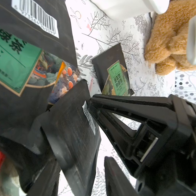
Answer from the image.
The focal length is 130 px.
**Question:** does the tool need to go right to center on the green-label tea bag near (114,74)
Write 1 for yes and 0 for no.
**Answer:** 1

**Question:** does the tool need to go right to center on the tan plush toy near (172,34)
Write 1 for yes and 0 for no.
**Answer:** 1

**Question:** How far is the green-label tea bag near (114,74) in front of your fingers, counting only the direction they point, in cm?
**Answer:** 12.2 centimeters

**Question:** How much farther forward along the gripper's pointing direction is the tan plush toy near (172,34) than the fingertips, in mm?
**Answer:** 217 millimeters

